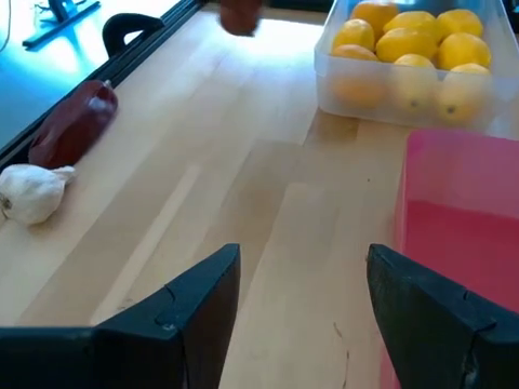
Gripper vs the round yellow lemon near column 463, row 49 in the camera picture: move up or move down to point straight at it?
Up

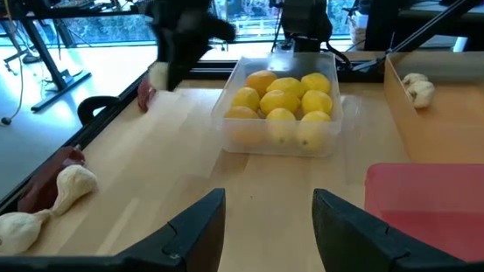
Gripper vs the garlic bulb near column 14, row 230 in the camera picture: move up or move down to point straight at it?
Down

